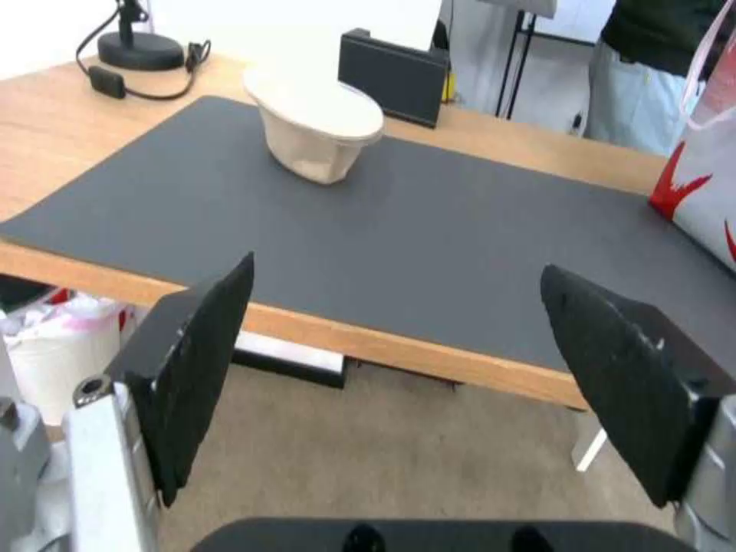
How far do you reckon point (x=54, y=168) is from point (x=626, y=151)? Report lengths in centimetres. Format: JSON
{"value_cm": 101.3}
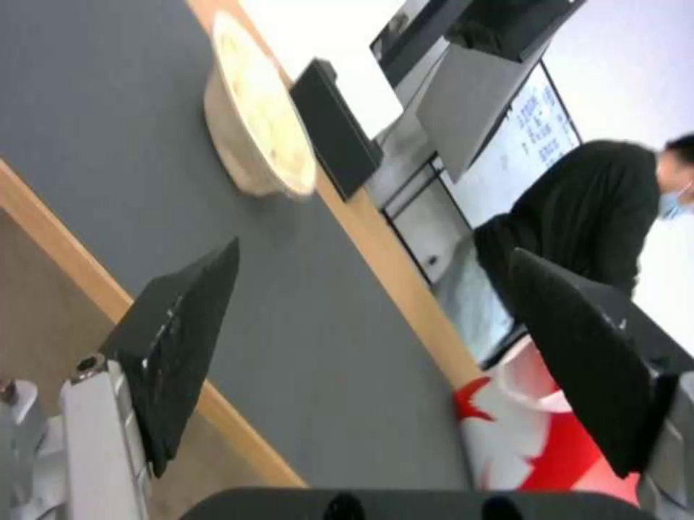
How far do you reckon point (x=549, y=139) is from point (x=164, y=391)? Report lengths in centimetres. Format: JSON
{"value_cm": 311.6}
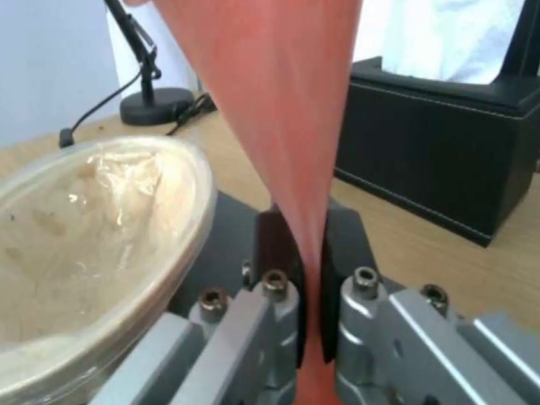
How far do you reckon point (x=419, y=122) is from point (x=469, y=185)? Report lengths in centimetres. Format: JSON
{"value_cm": 6.0}
